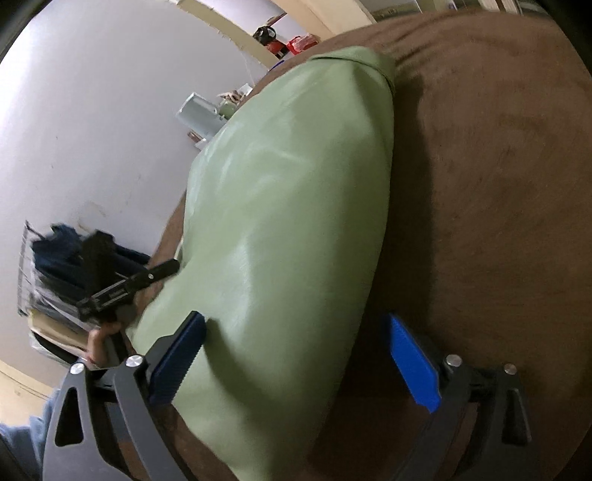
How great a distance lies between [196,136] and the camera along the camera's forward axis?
3.681 feet

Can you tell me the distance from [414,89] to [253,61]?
1.597m

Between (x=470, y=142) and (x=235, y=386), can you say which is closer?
(x=235, y=386)

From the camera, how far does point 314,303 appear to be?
9.2 centimetres

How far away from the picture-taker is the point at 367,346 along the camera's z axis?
11.8cm

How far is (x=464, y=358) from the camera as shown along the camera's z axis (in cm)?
8.0

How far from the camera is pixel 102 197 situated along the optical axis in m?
0.972

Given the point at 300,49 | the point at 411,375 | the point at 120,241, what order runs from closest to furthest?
the point at 411,375 < the point at 120,241 < the point at 300,49

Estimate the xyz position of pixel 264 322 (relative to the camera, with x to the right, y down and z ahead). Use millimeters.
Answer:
(-13, 34, 92)

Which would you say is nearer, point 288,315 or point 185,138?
point 288,315

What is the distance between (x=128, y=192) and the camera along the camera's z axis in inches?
42.05

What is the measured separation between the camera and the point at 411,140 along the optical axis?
5.87 inches

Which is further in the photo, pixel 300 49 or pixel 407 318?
pixel 300 49

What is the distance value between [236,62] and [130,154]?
90.8 cm

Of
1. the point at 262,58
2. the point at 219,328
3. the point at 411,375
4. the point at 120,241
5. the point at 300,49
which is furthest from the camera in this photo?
the point at 300,49

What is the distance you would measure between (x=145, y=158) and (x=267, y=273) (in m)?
1.390

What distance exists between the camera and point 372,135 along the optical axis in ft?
0.371

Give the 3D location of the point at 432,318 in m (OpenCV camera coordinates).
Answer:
(0.071, 0.040, 0.101)

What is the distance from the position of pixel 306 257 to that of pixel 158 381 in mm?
77

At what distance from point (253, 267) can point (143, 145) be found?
1396 mm

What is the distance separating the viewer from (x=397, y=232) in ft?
0.441

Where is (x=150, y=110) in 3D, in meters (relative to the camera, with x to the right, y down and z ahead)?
(-0.842, -0.767, 1.004)

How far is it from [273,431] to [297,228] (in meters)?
0.093
